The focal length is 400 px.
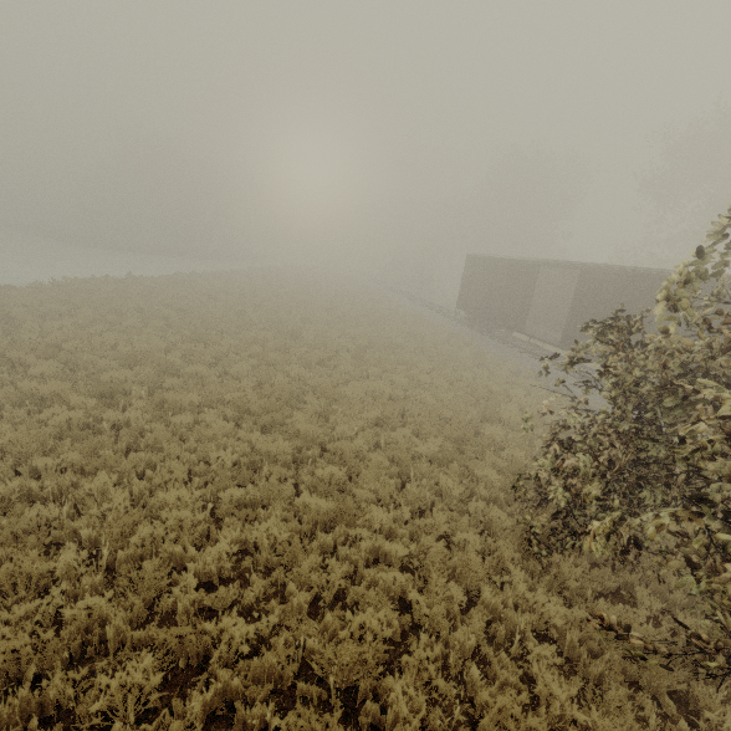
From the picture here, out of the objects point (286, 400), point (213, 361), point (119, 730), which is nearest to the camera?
point (119, 730)

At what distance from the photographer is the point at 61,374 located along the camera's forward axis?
1045cm

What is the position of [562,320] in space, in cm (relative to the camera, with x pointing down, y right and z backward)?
(-256, 1126, -2265)

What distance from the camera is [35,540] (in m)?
5.55

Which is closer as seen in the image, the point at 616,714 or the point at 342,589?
the point at 616,714

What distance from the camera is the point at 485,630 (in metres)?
5.50

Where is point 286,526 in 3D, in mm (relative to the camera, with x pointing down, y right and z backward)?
(2703, -1314, -6626)

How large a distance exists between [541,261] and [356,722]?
20.0m

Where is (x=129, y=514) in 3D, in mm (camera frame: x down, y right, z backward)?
(2255, -3558, -6009)

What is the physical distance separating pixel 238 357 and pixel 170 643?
36.2 ft

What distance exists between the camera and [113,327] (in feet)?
52.7

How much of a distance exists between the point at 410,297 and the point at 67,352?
31.4m

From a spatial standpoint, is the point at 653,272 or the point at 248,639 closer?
the point at 248,639

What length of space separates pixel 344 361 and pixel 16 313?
43.1ft

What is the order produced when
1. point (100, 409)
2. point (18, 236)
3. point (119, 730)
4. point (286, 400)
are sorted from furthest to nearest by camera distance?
point (18, 236), point (286, 400), point (100, 409), point (119, 730)

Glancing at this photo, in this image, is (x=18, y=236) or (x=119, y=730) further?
(x=18, y=236)

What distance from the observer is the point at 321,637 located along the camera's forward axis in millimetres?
5033

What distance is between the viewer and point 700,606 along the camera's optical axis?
4.20 metres

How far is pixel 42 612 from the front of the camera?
465 centimetres

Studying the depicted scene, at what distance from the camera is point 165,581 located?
521 centimetres
